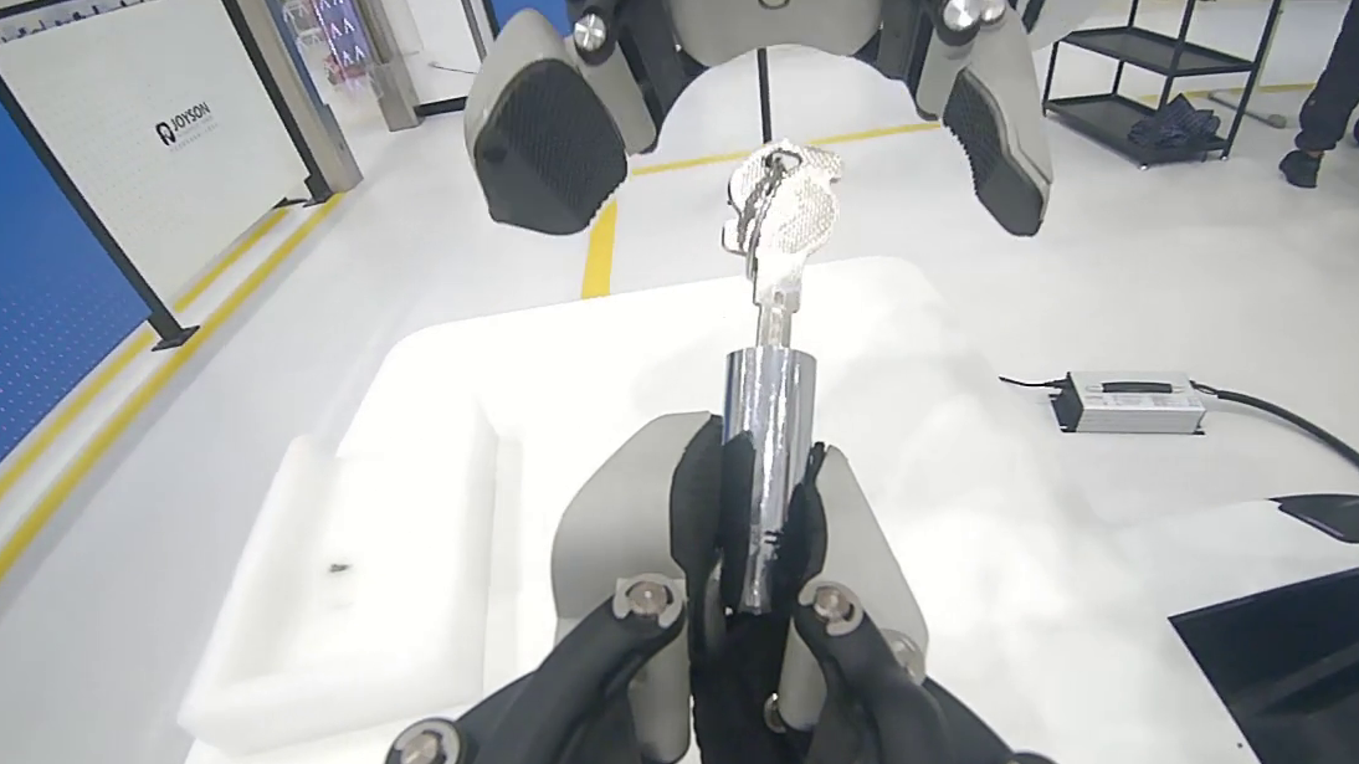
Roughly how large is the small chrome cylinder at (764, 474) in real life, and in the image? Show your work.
Real size ≈ 5.0 cm
Opposite edges: (757, 613), (772, 346)
Size in the image = √((772 − 757)² + (613 − 346)²) = 267 px
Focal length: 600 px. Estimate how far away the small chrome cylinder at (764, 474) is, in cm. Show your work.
Distance = focal length × real size ÷ size in the image = 600 × 5.0 ÷ 267 = 11.2 cm
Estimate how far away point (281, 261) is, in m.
2.723
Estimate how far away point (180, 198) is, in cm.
237.2
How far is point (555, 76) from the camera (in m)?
0.143
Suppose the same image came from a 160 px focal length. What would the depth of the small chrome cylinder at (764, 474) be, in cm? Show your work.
Distance = focal length × real size ÷ size in the image = 160 × 5.0 ÷ 267 = 3.0 cm
